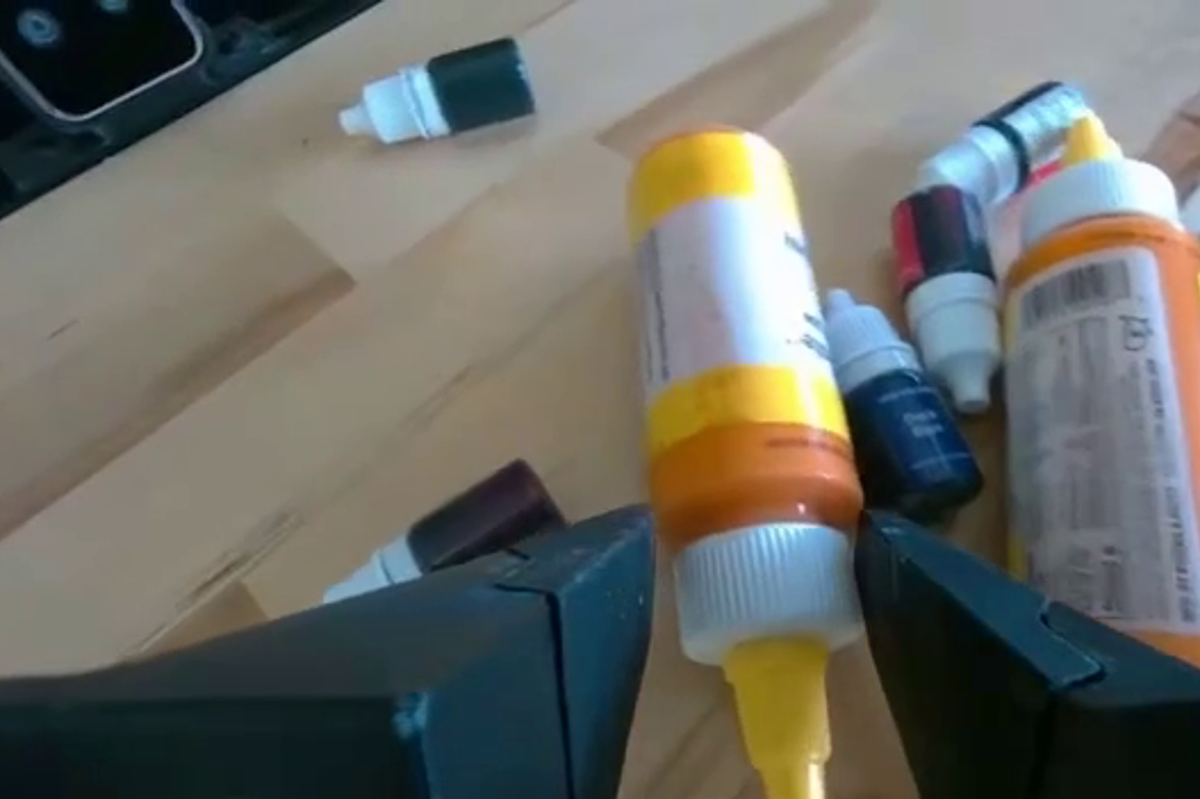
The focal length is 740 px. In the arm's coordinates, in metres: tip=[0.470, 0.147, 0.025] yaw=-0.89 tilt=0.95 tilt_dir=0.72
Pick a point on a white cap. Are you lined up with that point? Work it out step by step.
White cap: at (763, 577)
Where the gripper would land if lowered straight down: (764, 537)
Error right in the picture: about -0.001 m
Error up in the picture: about -0.008 m
Picture right, in the arm's axes = (cos(yaw), sin(yaw)) = (cos(-0.89), sin(-0.89)) = (0.629, -0.777)
Picture up, in the arm's axes = (-sin(yaw), cos(yaw)) = (0.777, 0.629)
Move = error right * picture right + error up * picture up = -0.001 * (0.629, -0.777) + (-0.008) * (0.777, 0.629) = (-0.007, -0.004) m
Target = tip + move = (0.470, 0.147) + (-0.007, -0.004) = (0.463, 0.143) m
Length of the move = sqrt((-0.007)^2 + (-0.004)^2) = 0.008 m
Lined up (within 0.02 m)? 0.008 < 0.02, so yes
